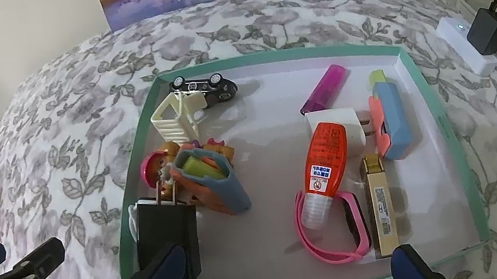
If this photo were rotated 180 degrees, would the orange glue bottle located at column 327, row 148 end up to the left or right of the toy car?
=> left
In a mirror-image copy of the picture, is the toy car farther left than the orange glue bottle located at column 327, row 148?
=> no
Scanning the photo from top to bottom, which of the orange glue bottle located at column 327, row 148 or the toy car would you reach last?
=> the orange glue bottle
